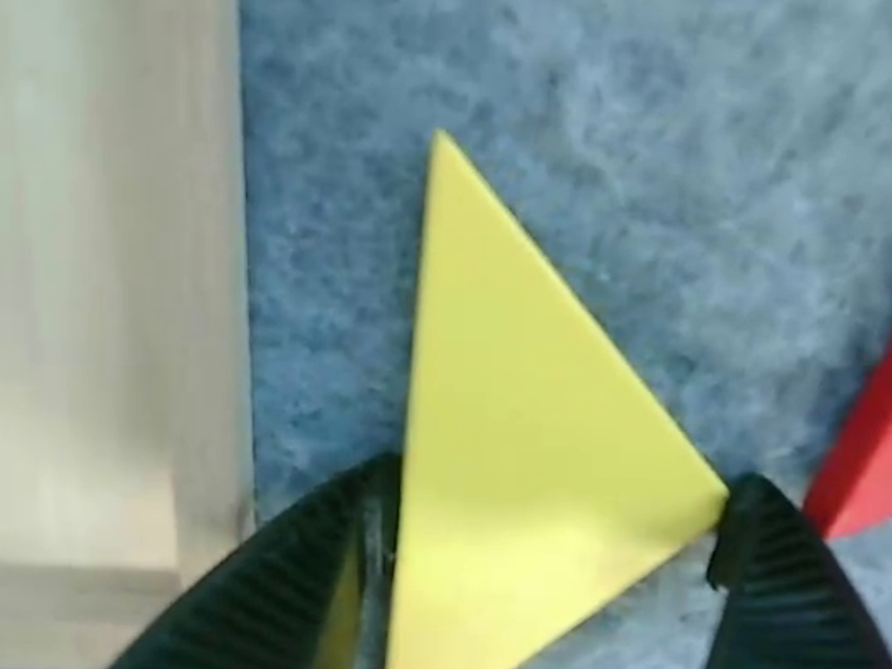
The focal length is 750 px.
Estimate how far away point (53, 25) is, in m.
0.097
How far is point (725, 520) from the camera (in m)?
0.107
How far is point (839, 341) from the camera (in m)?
0.110
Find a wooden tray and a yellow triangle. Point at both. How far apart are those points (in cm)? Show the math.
Wooden tray: pixel (78, 379), depth ≈ 11.2 cm
Yellow triangle: pixel (555, 483), depth ≈ 10.9 cm
Offset across the image ≈ 7.2 cm
Depth offset = 11.2 − 10.9 = 0.3 cm
Straight-line distance = √(offset across the image² + depth offset²) = √(7.2² + 0.3²) = 7.2 cm
